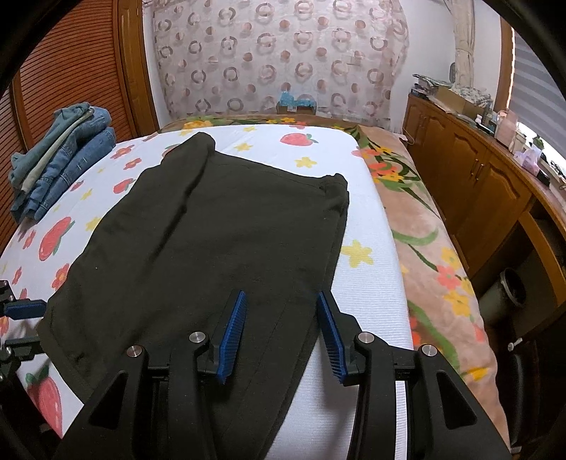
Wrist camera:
(1) Find the distance between the bed at pixel (368, 283) and the black pants at pixel (219, 241). I need it in mm.
Solution: 110
(2) I want the one farther from the camera, the bed at pixel (368, 283) or the spot at pixel (211, 161).
Solution: spot at pixel (211, 161)
(3) Depth estimate for the black pants at pixel (219, 241), please. I need it in mm.
Solution: 156
(4) Any idea how far the spot at pixel (184, 259) is from the spot at pixel (400, 292) in mm?
Solution: 157
(5) Quick one: depth of the spot at pixel (260, 355) in mm?
Solution: 103
(6) What is the distance between the spot at pixel (290, 330) and the spot at pixel (179, 326), measured point to point in mm?
Solution: 65
(7) Where along the depth axis is the spot at pixel (446, 300), counting from the camera in mm?
Solution: 389
(8) Camera-to-spot at pixel (290, 330) range in mm?
Solution: 113
